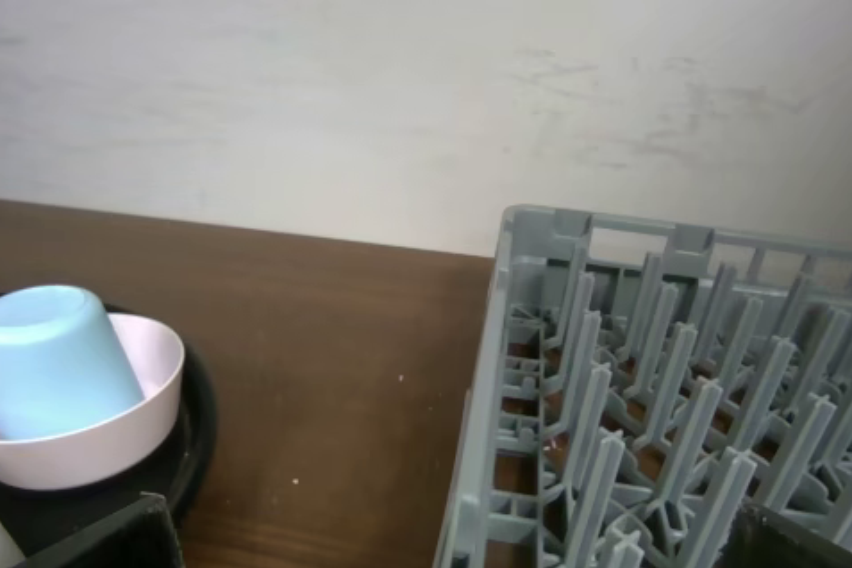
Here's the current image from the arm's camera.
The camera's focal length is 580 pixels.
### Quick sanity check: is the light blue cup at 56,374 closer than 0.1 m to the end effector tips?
nope

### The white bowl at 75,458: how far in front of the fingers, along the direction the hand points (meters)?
Roughly 0.157 m.

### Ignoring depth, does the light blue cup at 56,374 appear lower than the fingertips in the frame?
Nope.

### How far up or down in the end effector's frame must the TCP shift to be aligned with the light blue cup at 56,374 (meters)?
It's 0.072 m down in the gripper's frame.

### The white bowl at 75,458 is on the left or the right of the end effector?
Hmm, left.

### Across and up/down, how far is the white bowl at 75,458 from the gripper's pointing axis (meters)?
Go 0.186 m left and 0.109 m down.

